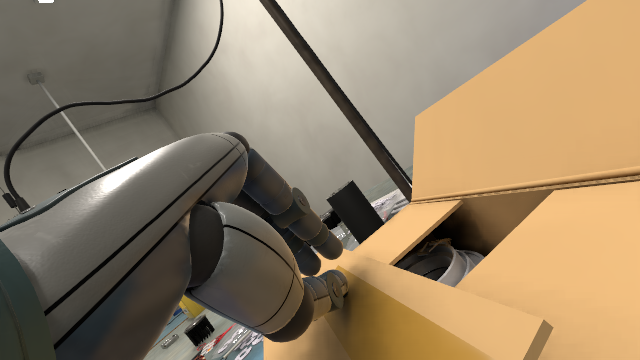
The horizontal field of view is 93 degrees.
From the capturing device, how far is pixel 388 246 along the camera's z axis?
9.97 inches

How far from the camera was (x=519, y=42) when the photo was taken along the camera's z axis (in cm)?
115.7

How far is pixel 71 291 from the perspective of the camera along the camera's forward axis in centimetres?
4.9

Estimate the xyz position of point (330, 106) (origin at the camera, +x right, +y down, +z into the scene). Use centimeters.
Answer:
(6.5, -45.2, 187.0)

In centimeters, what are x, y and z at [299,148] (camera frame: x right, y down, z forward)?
(-15.1, -23.1, 223.4)

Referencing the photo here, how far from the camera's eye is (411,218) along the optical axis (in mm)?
278

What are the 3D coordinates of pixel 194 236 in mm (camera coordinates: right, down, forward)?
(-31, 14, 76)

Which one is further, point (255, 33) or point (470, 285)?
point (255, 33)

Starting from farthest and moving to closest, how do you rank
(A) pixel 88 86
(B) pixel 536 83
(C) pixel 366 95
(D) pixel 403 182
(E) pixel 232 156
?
1. (A) pixel 88 86
2. (C) pixel 366 95
3. (D) pixel 403 182
4. (B) pixel 536 83
5. (E) pixel 232 156

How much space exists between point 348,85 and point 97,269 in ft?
5.79

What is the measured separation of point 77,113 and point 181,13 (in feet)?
4.44

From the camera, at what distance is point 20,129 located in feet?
8.07

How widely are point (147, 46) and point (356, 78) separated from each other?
1971 millimetres

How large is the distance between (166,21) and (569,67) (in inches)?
116.11

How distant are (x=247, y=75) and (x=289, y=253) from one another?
2.31 m

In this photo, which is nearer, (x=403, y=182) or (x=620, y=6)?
(x=620, y=6)

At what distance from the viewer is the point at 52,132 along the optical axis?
8.957 feet

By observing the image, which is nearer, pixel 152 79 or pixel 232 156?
pixel 232 156

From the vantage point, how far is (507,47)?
1.19 meters

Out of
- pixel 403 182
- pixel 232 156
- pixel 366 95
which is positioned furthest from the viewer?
pixel 366 95

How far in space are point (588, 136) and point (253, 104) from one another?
2338mm

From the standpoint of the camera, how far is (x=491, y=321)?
7.7 cm

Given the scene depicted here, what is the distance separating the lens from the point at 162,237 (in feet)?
0.22
